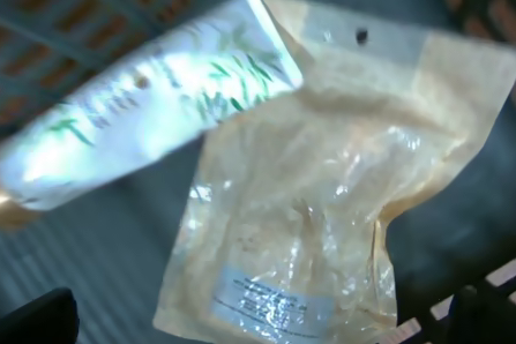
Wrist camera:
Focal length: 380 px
<question>What's the remaining forward stroke to the packet @ <320, 163> in inches? Use a full sentence.</question>
<answer>Along the gripper's pointing direction, the packet @ <320, 163> lies ahead of the fingertips by 5.0 inches.</answer>
<question>How far must I translate sideways so my jaws align with the packet @ <320, 163> in inches? Use a full sentence.</question>
<answer>The sideways correction needed to align the end effector with the packet @ <320, 163> is 1.5 inches to the right.</answer>
